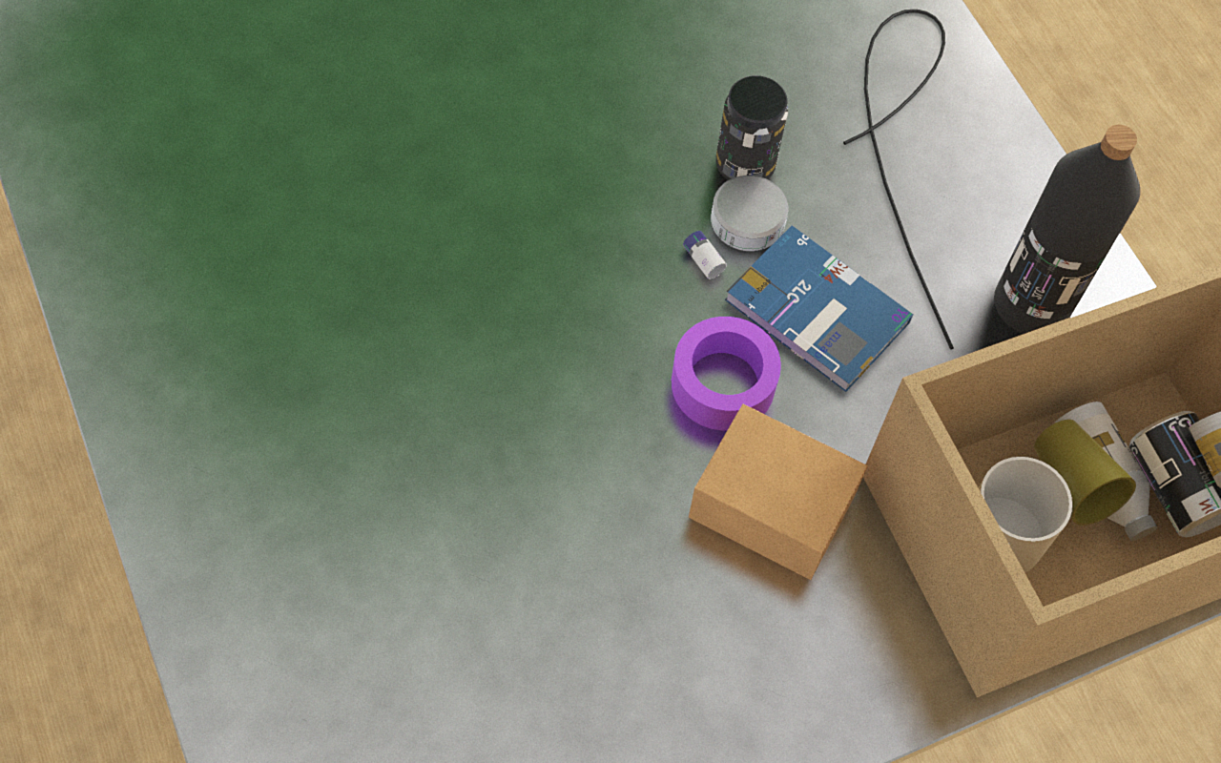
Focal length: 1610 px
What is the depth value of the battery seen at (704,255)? ~1.79 m
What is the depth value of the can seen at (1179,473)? ~1.60 m
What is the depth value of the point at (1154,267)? ~2.92 m
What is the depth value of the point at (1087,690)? ~2.55 m
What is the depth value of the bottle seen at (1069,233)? ~1.61 m
